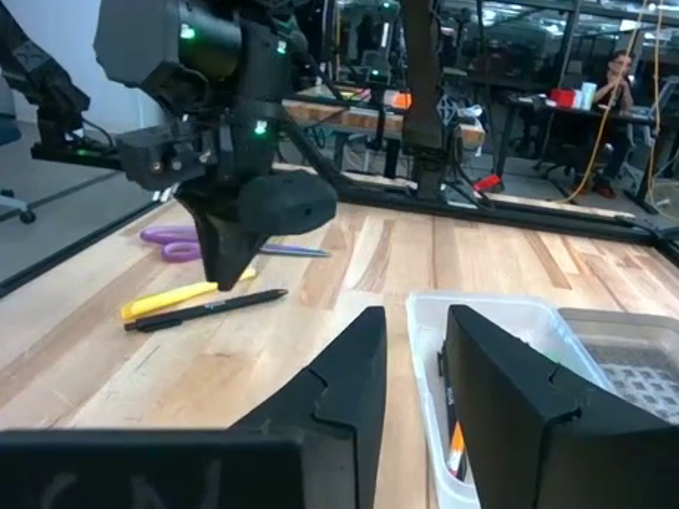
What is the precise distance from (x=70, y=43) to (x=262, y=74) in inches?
163.31

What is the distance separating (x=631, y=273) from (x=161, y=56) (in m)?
0.595

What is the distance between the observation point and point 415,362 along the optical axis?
365mm

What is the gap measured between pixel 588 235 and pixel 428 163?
0.275 metres

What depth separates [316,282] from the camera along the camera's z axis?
0.504 m

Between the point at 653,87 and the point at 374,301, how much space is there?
418.4 cm

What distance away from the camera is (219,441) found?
1.36 inches

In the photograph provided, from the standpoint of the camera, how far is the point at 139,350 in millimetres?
374

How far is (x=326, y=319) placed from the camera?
0.440 m

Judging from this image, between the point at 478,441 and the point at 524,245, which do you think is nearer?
the point at 478,441

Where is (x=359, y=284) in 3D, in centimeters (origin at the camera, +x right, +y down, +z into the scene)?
(2.2, 3.1, 51.3)

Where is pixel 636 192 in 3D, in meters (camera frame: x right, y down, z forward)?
(2.556, -0.532, 3.892)

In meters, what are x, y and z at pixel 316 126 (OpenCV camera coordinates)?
(-0.082, -0.483, 1.818)

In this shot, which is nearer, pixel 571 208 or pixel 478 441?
pixel 478 441

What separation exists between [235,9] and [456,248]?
16.01 inches

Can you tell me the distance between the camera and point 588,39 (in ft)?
11.694

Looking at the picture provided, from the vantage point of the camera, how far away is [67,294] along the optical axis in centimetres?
44.6

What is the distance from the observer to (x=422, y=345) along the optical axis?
395 millimetres

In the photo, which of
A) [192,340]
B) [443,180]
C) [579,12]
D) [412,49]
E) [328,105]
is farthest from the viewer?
[579,12]

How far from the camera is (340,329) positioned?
1.398ft

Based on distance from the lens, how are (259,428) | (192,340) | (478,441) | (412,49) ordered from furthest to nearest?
(412,49) → (192,340) → (478,441) → (259,428)

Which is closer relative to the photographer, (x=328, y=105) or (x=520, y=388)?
(x=520, y=388)

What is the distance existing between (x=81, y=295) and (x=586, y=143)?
414.2cm
